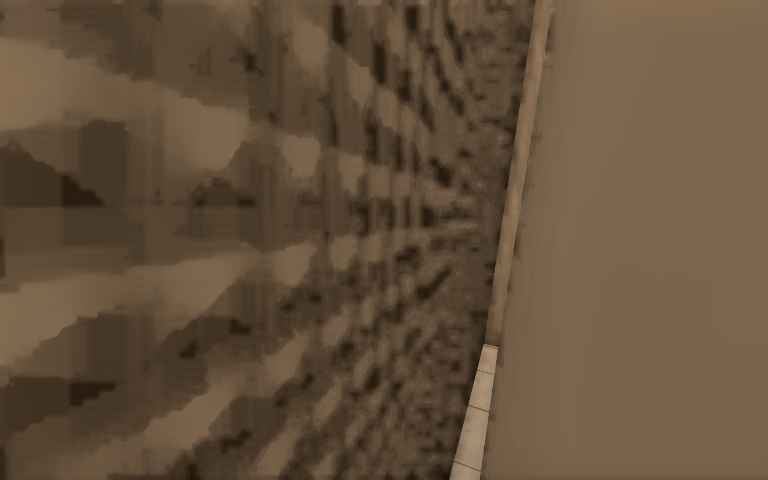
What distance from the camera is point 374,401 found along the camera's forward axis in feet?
0.718

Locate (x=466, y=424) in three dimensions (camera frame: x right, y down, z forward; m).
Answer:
(0.298, 0.666, 1.203)

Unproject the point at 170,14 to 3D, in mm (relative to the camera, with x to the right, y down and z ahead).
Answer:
(-42, -44, 66)

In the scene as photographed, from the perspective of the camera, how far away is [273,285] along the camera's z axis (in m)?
0.107

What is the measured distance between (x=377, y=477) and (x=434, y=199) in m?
0.224

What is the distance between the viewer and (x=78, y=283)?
0.058m

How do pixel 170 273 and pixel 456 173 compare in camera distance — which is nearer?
pixel 170 273

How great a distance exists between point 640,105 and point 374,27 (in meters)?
0.134

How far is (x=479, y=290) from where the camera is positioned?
3.198 ft

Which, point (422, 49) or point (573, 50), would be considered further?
point (422, 49)

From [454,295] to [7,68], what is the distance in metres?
0.491

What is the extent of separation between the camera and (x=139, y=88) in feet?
0.204

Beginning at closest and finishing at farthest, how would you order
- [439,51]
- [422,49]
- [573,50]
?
[573,50], [422,49], [439,51]

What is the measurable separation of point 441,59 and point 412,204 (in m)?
0.113

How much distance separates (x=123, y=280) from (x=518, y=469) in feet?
0.377

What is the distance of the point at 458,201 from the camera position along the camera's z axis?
41.0 centimetres

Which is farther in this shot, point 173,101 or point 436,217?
point 436,217

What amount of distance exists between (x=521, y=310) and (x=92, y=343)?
20.7cm

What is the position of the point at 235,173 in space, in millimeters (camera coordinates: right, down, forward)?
(-38, -17, 86)

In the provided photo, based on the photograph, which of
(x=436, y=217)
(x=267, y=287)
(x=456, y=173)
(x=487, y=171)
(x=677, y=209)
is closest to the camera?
(x=677, y=209)

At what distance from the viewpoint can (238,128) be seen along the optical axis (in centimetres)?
8.5

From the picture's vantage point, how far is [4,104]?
4.7 cm

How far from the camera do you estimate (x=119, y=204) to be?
62 millimetres
